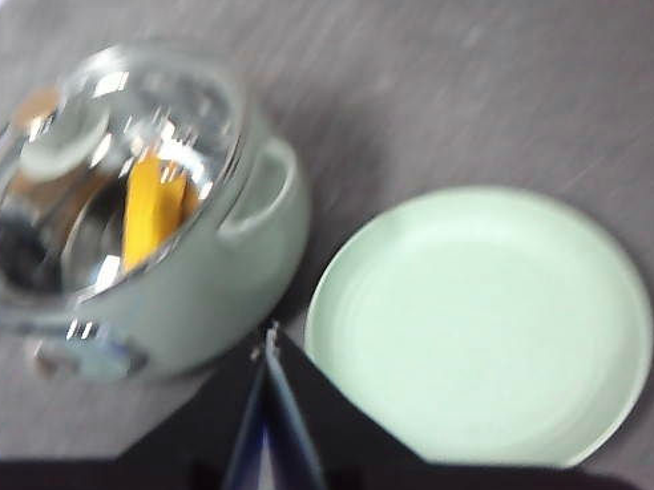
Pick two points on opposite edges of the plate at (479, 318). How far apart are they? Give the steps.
Actual span ≈ 19.6 cm
Opposite edges: (363, 228), (618, 424)
Span in the image = √((618 - 363)² + (424 - 228)²) = 322 px
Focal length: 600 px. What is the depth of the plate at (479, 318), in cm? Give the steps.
Depth = focal length · actual span / span in the image = 600 · 19.6 / 322 = 36.5 cm
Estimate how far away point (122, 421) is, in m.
0.46
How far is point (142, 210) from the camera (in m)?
0.45
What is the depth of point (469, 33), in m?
0.53
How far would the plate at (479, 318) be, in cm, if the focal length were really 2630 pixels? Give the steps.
Depth = focal length · actual span / span in the image = 2630 · 19.6 / 322 = 160.1 cm
